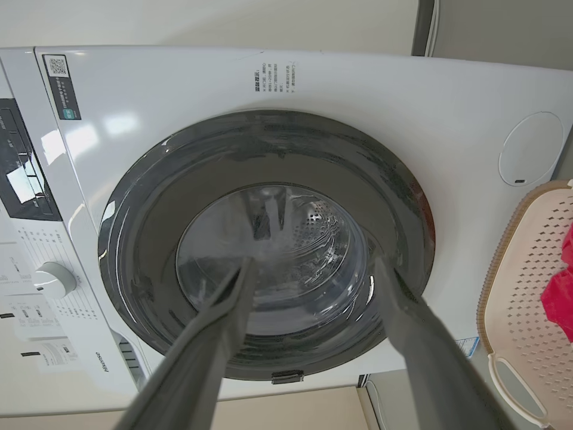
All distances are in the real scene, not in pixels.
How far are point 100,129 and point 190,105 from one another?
0.408 feet

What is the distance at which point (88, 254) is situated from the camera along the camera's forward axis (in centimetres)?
49.3

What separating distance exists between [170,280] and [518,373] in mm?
589

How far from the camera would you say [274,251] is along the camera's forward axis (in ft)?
1.796

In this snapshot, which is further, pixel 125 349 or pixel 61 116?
pixel 125 349

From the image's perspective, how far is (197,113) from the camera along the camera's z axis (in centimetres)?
39.8

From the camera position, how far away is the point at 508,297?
0.473 meters

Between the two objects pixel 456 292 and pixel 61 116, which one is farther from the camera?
pixel 456 292

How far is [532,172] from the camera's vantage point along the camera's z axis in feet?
1.592

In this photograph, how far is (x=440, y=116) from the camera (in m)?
0.432

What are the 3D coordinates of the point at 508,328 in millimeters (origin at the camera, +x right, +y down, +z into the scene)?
(396, 202, 471)

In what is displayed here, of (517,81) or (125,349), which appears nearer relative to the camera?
(517,81)

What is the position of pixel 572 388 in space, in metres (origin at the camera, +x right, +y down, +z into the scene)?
(0.435, 0.263, 0.373)

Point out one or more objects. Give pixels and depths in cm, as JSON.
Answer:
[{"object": "basket", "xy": [521, 286], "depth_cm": 46.4}]

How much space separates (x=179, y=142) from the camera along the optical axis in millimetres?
373

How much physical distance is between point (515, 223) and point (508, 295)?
14.7 cm

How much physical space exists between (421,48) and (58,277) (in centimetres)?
110.7

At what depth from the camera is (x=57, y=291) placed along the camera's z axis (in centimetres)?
51.5
